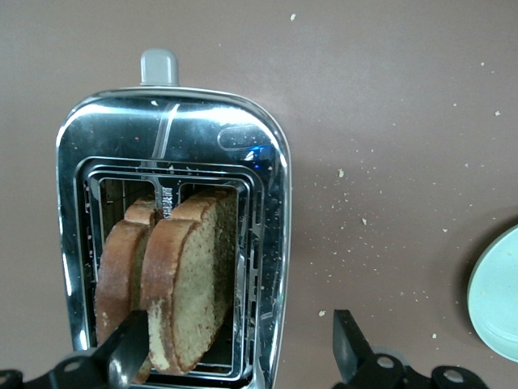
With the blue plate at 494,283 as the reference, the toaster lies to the left in the picture.
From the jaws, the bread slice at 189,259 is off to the left as seen in the photo.
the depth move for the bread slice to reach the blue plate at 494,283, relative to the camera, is farther
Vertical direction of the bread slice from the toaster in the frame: down
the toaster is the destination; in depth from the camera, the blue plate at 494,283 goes closer
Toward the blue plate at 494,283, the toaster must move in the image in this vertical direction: down.
